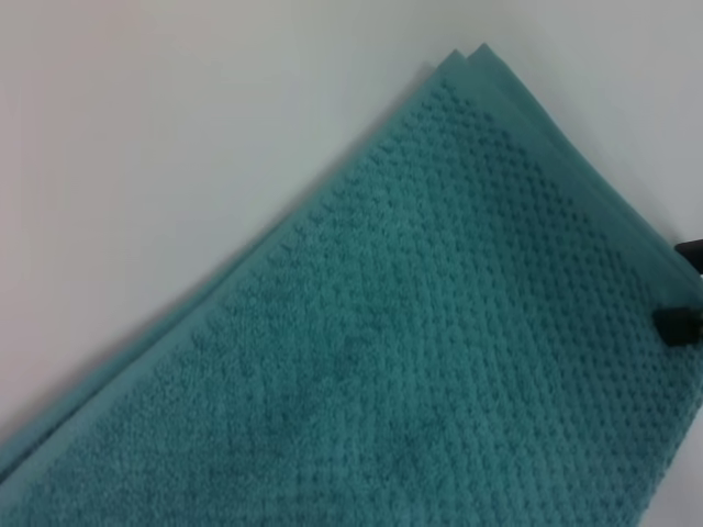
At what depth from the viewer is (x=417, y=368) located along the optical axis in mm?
194

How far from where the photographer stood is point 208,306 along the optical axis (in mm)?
178

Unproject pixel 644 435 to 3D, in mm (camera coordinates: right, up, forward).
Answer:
(94, -52, 217)

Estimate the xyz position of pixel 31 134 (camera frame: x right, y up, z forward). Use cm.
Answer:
(-8.3, 3.6, 17.7)

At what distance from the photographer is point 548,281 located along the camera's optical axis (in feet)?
0.713

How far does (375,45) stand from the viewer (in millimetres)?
212

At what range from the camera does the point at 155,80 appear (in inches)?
7.44

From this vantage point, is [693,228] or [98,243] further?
[693,228]

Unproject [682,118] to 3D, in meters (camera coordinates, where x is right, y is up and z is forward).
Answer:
(0.126, 0.058, 0.257)

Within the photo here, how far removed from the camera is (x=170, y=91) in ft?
0.623

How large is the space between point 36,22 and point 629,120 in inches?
7.80

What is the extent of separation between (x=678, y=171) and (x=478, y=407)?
126mm

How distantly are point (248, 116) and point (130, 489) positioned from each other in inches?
4.14

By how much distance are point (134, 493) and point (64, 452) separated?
1.9cm

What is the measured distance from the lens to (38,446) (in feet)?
0.529

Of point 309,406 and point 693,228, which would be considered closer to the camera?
point 309,406

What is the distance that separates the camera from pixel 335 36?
207mm

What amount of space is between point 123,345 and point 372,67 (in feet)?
0.365

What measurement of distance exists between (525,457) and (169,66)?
0.153m

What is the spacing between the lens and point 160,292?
18.2 cm
